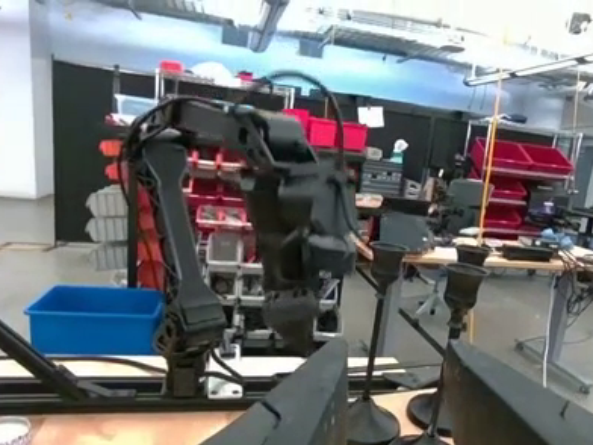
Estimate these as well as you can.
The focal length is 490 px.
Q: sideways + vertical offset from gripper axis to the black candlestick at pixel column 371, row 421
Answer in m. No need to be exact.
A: right: 0.01 m, then down: 0.21 m
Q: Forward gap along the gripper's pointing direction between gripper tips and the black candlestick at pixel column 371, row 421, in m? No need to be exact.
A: 0.26 m
